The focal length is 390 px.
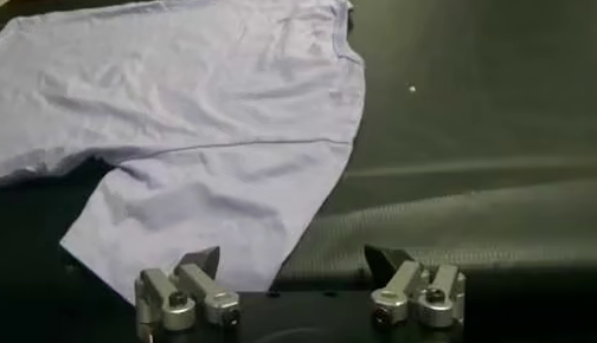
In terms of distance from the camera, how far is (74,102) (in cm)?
36.2

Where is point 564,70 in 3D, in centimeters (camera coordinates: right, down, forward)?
(23.9, -9.1, 36.2)

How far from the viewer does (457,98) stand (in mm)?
345

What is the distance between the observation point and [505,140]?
0.301 m

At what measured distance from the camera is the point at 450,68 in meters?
0.380

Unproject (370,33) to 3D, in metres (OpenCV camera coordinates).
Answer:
(0.080, -0.156, 0.443)

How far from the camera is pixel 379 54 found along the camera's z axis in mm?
409

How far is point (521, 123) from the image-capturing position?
31.5cm

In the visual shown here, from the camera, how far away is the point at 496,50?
39.5 centimetres

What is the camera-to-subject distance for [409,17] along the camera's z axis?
463 millimetres

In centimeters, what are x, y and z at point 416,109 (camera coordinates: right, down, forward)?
(10.0, -5.3, 33.7)

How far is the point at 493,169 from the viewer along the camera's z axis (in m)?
0.280
